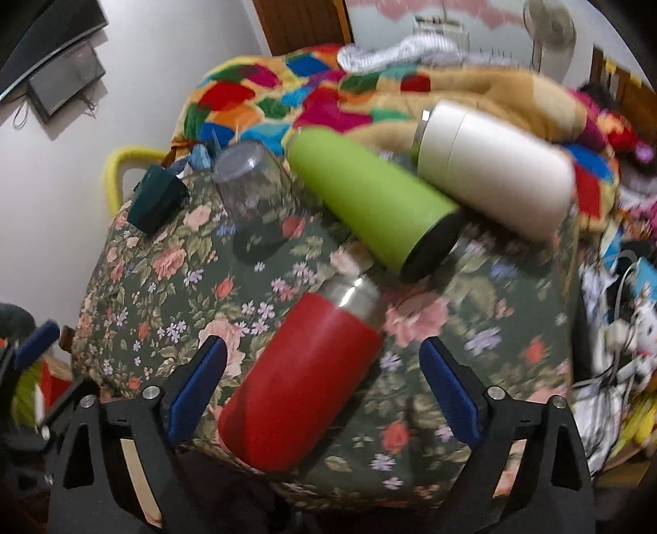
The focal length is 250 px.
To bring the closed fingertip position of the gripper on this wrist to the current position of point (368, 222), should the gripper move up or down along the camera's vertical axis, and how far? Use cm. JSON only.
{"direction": "up", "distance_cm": 7.1}

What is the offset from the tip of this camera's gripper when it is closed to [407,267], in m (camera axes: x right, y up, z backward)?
(0.055, 0.039, -0.029)

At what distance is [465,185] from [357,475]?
23.3cm

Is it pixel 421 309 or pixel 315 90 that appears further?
pixel 315 90

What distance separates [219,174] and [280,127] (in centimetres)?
41.8

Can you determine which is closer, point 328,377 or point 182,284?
point 328,377

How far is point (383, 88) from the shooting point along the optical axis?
524 mm

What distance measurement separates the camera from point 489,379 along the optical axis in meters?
0.140

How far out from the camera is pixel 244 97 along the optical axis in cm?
57.8

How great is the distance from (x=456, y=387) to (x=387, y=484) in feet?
0.387

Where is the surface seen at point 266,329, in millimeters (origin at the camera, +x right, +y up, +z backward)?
(-44, -48, -202)

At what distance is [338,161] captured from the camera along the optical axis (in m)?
0.191

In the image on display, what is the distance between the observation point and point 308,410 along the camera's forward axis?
0.119 metres

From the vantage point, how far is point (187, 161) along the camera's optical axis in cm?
59.2

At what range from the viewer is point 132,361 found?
0.222 meters

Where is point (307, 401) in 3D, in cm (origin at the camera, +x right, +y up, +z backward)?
(-0.7, -6.7, -11.9)

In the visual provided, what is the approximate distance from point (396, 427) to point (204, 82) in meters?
1.002

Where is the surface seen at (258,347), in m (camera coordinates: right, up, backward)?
(-0.050, -0.062, -0.196)

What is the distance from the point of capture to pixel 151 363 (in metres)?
0.214

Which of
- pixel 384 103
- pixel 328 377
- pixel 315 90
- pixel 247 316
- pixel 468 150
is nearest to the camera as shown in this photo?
pixel 328 377

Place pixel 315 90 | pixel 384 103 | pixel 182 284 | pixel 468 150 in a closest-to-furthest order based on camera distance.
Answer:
pixel 468 150
pixel 182 284
pixel 384 103
pixel 315 90

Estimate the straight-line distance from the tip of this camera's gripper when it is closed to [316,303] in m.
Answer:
0.021

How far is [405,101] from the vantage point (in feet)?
1.530

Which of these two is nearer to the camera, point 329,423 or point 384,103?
point 329,423

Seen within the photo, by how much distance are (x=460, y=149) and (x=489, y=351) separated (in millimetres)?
153

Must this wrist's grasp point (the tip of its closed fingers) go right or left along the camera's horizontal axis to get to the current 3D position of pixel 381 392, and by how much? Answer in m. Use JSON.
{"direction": "right", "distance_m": 0.041}

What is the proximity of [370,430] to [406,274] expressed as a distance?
4.39 inches
